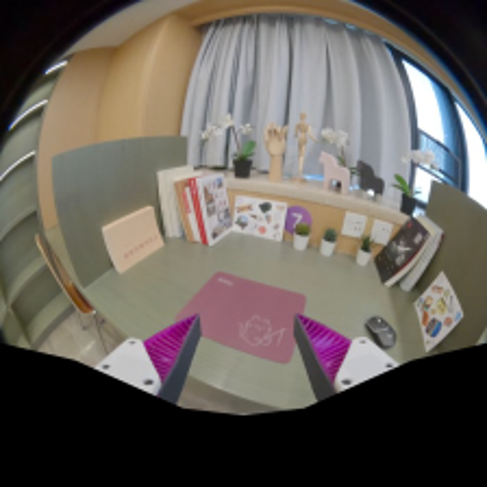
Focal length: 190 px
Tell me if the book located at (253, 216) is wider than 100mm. Yes.
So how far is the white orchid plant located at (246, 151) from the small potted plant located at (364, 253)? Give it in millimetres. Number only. 624
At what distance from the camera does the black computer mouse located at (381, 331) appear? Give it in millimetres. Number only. 307
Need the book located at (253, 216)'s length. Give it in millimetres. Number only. 196
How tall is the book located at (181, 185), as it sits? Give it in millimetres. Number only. 227
